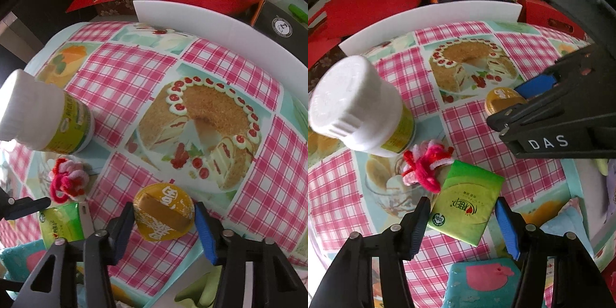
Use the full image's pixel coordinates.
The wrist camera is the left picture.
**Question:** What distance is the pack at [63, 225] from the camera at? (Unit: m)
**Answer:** 0.104

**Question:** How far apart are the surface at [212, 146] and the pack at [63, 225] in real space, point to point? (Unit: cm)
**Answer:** 15.6

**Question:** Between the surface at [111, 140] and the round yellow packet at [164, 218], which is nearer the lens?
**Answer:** round yellow packet at [164, 218]

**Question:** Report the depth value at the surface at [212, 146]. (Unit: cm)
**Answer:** 12.3

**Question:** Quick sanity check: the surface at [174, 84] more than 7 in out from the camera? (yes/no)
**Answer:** no

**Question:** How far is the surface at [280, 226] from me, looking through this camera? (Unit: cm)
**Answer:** 9.6

